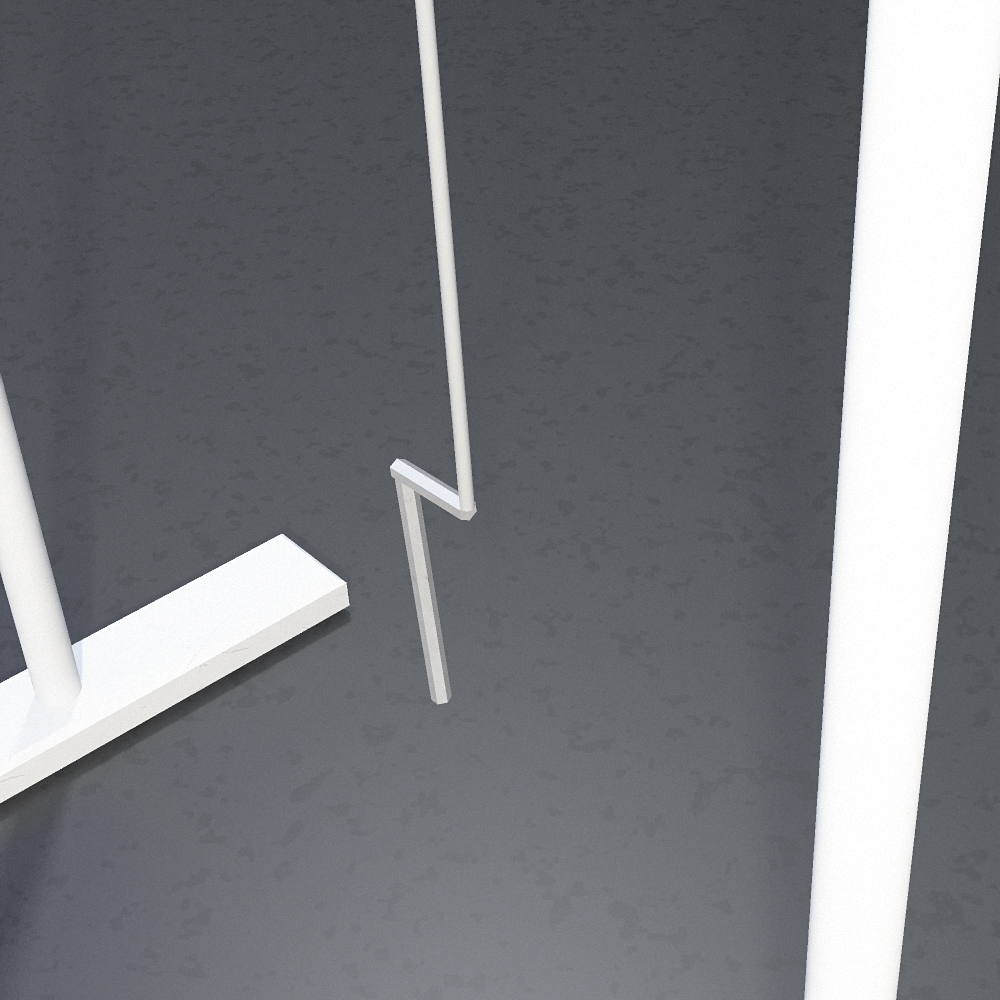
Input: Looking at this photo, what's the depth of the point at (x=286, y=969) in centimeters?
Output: I'd estimate 41.4 centimetres.
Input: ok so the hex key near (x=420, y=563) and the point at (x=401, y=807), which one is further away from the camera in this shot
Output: It's the point at (x=401, y=807).
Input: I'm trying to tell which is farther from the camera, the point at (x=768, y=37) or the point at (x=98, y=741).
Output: The point at (x=768, y=37) is more distant.
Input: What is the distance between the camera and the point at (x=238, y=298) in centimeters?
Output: Around 64.9 centimetres.
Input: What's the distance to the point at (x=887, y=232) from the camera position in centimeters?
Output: Approximately 17.0 centimetres.
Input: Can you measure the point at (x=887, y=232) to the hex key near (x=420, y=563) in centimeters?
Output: ~12.8 centimetres
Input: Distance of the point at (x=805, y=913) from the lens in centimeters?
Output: The camera is 41.8 centimetres from the point at (x=805, y=913).
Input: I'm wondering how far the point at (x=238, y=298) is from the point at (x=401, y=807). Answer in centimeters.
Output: 25.4 centimetres or so.
